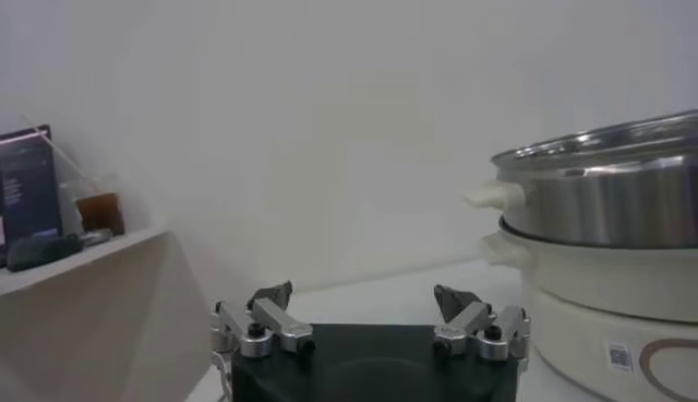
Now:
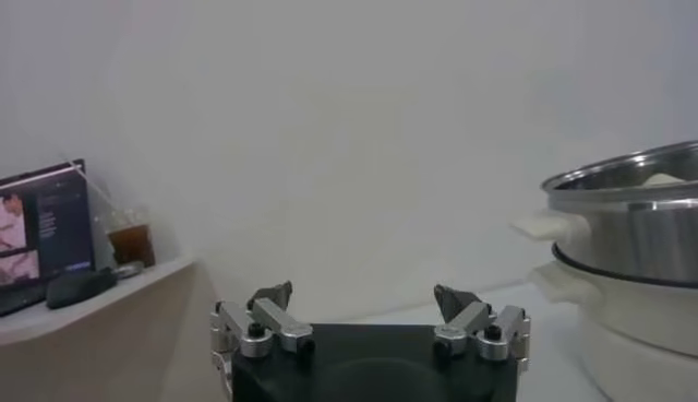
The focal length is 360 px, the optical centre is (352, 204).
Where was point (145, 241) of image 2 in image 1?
[114, 210]
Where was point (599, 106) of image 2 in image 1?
[564, 87]
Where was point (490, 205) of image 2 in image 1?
[456, 182]
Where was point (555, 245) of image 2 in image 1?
[502, 217]
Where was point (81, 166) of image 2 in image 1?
[46, 132]
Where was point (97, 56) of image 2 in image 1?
[61, 16]
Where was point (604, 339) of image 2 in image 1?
[538, 301]
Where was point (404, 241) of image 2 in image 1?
[372, 215]
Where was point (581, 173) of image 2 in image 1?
[531, 150]
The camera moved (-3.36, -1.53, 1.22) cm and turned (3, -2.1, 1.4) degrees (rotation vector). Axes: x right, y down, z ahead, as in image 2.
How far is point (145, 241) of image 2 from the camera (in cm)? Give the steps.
Match in image 1: (114, 210)
Lens distortion: small
Without the rotation = (114, 210) rotated by (-3, 2.1, -1.4) degrees = (132, 234)
Disparity in x = 132 - 145 = -13 px
Pixels from centre = 132 - 352 = -220 px
Depth = (focal length * move right - pixels from centre * move ahead) / disparity = (360 * (-3.36) - (-220) * 1.22) / (-13) = (-1209.6 - (-268.4)) / (-13) = -941.2 / (-13) = 72.4 cm
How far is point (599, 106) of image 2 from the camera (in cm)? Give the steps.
Match in image 1: (564, 87)
Lens distortion: small
Without the rotation = (564, 87) rotated by (-3, 2.1, -1.4) degrees = (576, 100)
Disparity in x = 576 - 599 = -23 px
Pixels from centre = 576 - 352 = 224 px
Depth = (focal length * move right - pixels from centre * move ahead) / disparity = (360 * (-3.36) - 224 * 1.22) / (-23) = (-1209.6 - 273.28) / (-23) = -1482.88 / (-23) = 64.5 cm
